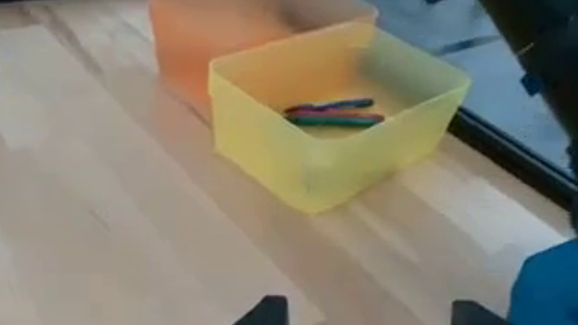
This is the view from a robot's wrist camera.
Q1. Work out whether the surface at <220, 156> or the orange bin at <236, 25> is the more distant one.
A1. The orange bin at <236, 25>

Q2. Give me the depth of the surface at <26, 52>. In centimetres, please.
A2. Around 56.0 centimetres

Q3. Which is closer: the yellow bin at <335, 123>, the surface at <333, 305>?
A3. The surface at <333, 305>

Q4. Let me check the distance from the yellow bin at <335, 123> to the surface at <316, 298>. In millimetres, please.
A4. Around 199 millimetres

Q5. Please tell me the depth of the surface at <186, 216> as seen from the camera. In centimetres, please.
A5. Around 40.4 centimetres

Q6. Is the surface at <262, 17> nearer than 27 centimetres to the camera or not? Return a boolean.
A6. False

